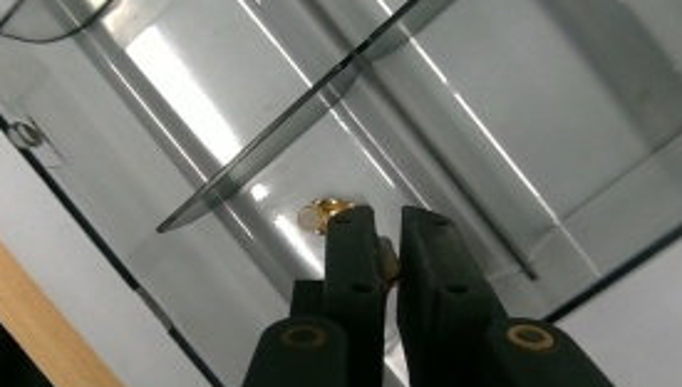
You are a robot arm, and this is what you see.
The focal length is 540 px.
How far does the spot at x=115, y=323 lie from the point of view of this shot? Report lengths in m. ~0.15 m
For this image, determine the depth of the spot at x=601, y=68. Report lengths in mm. ~127 mm
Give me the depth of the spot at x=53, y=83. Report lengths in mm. ~145 mm
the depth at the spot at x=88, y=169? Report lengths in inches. ~5 in
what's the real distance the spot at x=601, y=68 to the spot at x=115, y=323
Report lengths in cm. ~14 cm
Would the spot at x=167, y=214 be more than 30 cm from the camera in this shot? Nope
